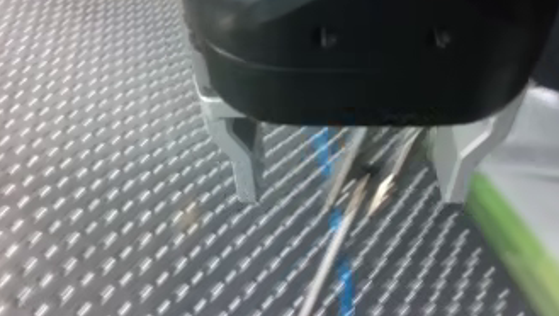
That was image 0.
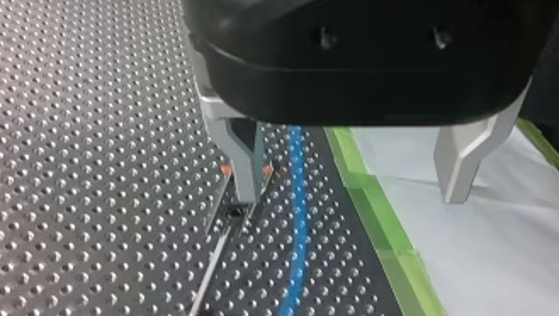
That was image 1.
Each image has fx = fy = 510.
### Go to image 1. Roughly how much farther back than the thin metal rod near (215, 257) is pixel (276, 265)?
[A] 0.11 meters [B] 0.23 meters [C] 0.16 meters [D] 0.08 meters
[A] 0.11 meters

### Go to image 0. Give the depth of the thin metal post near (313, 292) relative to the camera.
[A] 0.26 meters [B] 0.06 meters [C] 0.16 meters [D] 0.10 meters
[A] 0.26 meters

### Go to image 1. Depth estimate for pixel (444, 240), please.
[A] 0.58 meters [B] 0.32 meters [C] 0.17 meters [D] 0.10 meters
[A] 0.58 meters

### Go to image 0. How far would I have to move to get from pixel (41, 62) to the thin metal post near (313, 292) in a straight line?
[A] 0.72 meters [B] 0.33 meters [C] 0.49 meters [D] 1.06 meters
[B] 0.33 meters

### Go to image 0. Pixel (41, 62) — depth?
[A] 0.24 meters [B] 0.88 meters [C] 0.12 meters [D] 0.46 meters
[D] 0.46 meters

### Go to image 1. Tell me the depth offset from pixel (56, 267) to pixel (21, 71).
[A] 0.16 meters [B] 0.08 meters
[A] 0.16 meters

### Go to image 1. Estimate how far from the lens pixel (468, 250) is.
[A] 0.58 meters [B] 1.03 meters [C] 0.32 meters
[A] 0.58 meters

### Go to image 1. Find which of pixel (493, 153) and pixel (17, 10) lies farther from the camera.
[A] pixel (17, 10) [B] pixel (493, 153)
[B] pixel (493, 153)

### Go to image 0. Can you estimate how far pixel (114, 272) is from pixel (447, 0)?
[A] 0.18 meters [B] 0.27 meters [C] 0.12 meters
[B] 0.27 meters

